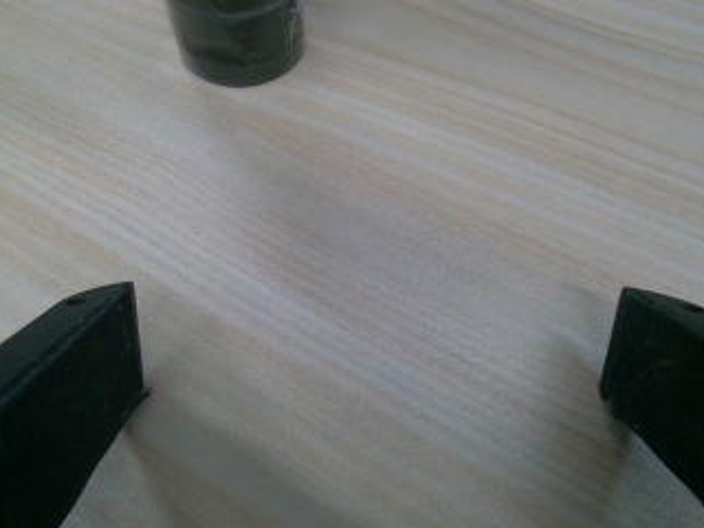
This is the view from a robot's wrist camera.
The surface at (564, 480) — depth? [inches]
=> around 3.6in
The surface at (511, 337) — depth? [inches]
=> around 4.1in
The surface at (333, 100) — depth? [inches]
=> around 5.2in
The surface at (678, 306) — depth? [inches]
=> around 2.9in
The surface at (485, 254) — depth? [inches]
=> around 4.4in
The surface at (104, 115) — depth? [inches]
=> around 4.9in
